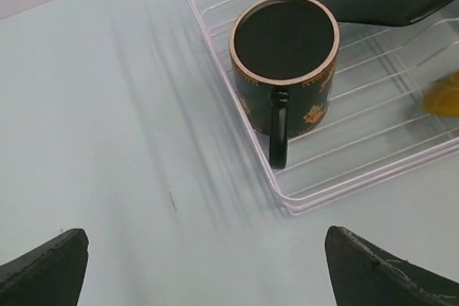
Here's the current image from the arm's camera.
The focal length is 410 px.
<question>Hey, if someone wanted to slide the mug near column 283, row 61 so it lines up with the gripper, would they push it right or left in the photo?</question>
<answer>left</answer>
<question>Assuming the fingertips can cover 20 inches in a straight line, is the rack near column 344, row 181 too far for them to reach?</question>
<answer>no</answer>
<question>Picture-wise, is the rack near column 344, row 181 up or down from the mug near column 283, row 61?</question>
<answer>down</answer>
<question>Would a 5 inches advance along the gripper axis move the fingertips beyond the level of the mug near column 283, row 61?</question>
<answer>no</answer>
